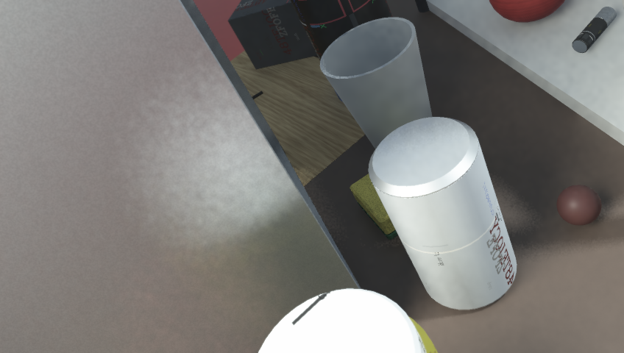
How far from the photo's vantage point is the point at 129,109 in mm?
245

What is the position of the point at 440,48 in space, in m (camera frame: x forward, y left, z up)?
(0.626, -0.141, 0.141)

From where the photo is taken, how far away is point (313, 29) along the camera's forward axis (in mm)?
564

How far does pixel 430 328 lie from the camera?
38.8cm

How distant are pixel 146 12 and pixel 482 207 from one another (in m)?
0.211

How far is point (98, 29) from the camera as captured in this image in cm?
22.4

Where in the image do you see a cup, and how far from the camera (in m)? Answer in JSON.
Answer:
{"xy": [383, 86], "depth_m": 0.465}

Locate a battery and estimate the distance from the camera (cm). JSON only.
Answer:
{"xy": [594, 29], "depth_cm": 49.4}

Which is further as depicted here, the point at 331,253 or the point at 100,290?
the point at 331,253

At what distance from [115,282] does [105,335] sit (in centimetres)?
3.7

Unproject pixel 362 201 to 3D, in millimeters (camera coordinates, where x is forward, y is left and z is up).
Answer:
(470, -42, -20)

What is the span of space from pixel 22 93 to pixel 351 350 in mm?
171

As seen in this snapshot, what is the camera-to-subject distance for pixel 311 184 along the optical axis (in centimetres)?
55.1

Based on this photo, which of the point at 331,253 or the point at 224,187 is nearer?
the point at 224,187

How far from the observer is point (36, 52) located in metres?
0.221

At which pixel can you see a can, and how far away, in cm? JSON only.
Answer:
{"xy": [445, 211], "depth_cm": 31.9}

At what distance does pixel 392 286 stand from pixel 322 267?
0.114 meters

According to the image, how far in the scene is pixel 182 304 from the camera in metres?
0.311

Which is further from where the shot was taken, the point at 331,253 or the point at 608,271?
the point at 608,271

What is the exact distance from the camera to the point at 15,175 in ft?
0.800
